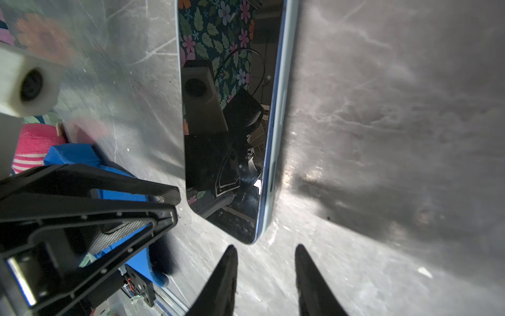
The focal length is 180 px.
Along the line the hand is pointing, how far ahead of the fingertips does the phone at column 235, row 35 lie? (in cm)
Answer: 5 cm.
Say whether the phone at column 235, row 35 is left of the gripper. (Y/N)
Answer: Y.
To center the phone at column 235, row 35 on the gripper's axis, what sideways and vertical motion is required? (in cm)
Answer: Left 1 cm; up 10 cm.
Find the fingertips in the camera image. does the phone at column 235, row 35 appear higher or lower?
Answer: Higher.
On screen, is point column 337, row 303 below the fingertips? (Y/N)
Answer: Y.
